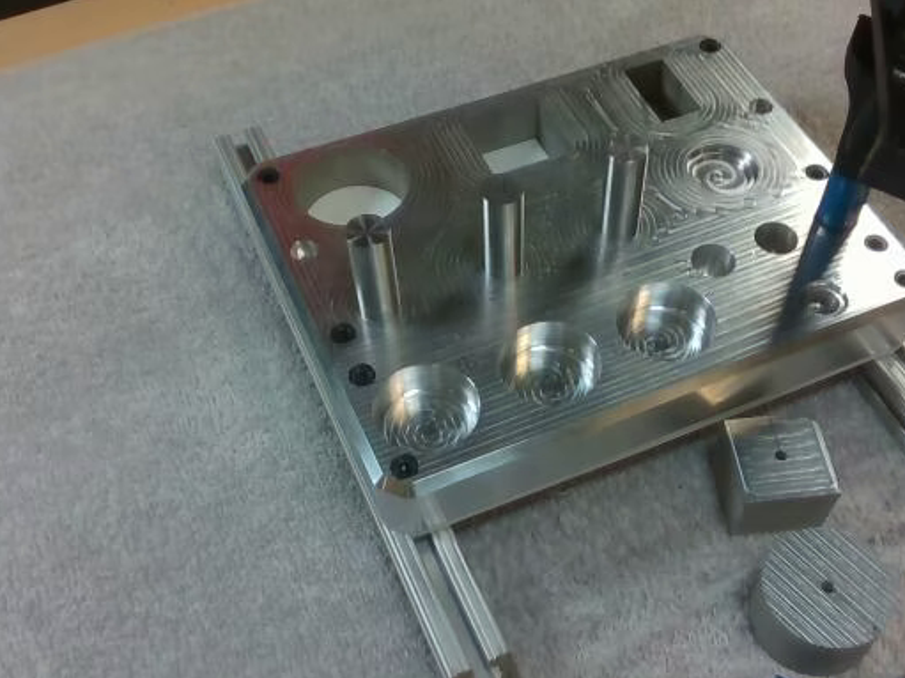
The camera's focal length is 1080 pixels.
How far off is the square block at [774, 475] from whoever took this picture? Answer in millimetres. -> 412
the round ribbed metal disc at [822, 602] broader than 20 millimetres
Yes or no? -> Yes
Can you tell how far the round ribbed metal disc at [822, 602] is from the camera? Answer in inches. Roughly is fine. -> 15
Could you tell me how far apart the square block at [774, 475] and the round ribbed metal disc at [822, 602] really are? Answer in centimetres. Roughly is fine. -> 5
